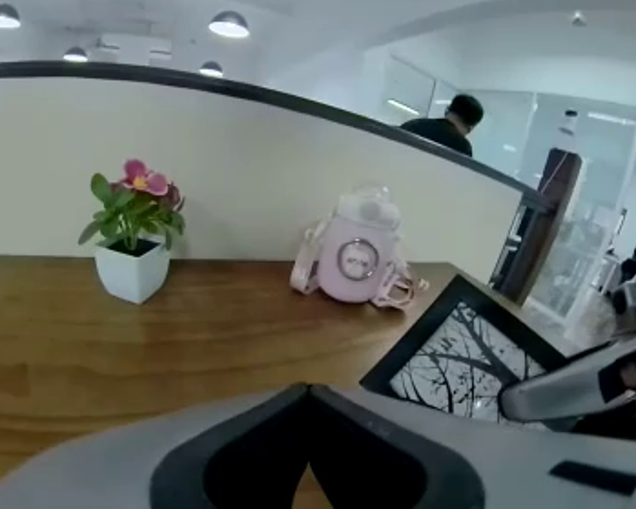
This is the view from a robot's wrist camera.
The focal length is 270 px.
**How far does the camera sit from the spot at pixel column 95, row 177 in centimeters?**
22.8cm

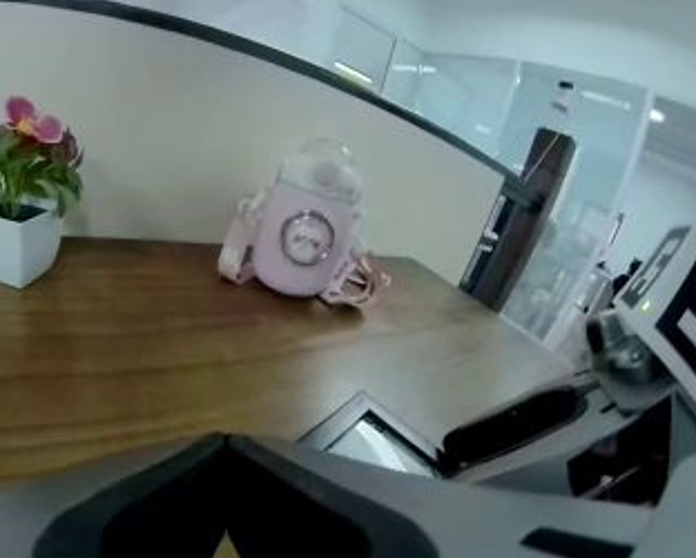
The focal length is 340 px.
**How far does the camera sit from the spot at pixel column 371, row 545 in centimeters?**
5.3cm

